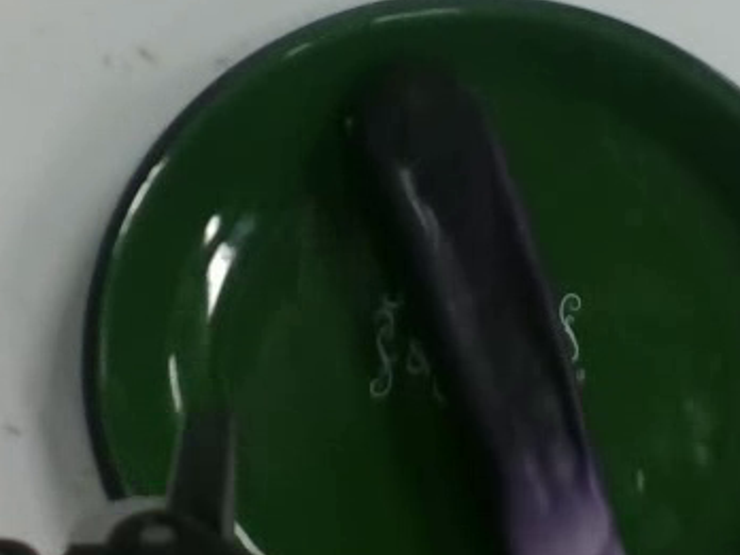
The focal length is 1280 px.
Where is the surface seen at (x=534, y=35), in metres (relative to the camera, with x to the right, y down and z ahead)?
(0.050, -0.074, 0.389)

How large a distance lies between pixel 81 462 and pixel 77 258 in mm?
61

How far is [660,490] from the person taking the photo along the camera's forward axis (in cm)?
36.7

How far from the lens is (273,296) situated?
1.253 ft

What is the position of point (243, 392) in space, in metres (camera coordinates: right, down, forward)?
(-0.037, 0.033, 0.372)

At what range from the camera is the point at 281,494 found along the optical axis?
0.363 m

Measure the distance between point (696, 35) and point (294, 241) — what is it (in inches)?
5.82

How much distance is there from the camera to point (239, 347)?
37.7 centimetres

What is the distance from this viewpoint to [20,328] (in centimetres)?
37.7

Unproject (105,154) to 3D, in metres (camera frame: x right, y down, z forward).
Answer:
(-0.083, -0.039, 0.397)

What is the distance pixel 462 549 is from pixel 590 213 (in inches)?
4.25

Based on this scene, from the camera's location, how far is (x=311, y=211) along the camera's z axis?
1.284 ft

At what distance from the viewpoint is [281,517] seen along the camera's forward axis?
361 mm

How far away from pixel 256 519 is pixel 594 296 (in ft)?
0.388

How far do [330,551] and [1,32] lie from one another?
0.647ft

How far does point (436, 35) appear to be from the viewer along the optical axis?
1.277ft

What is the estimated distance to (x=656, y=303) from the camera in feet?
1.264

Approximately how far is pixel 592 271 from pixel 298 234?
0.088 m
